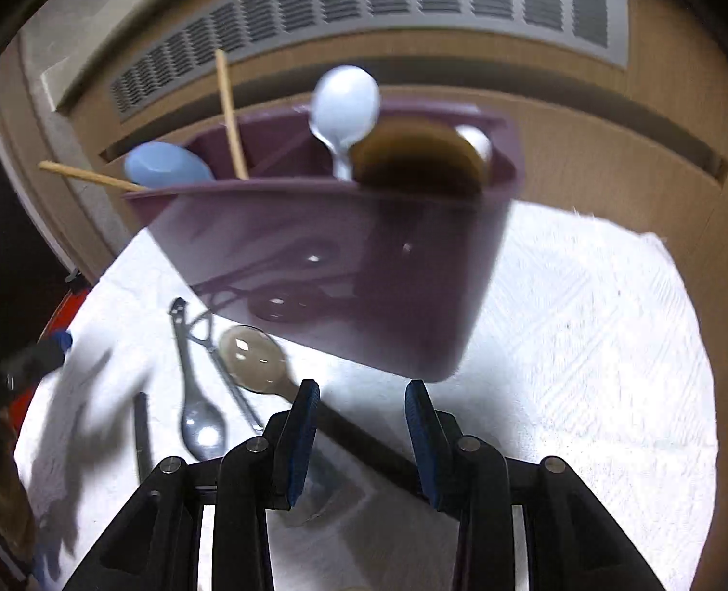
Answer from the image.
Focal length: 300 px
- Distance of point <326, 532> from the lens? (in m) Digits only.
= 0.095
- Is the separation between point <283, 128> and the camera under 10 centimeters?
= no
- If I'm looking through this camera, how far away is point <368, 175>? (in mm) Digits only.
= 65
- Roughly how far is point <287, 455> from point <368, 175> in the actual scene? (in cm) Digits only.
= 7.5
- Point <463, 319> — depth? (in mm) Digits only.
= 100
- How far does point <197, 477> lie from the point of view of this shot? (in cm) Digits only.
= 6.3
